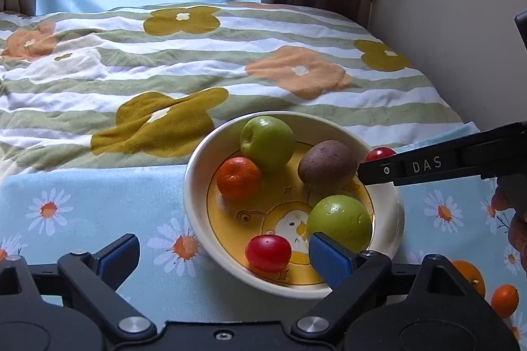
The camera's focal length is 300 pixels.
If a strip of tape covers one side edge of the picture far enough to hide the mandarin near (238, 177) but not the brown kiwi near (328, 165), which edge is it on: left or right?
Answer:
left
Sorting by position in the frame with the lowest in the image listed first, which of the brown kiwi near (328, 165) or the red tomato near (267, 252) comes first?
Answer:
the red tomato
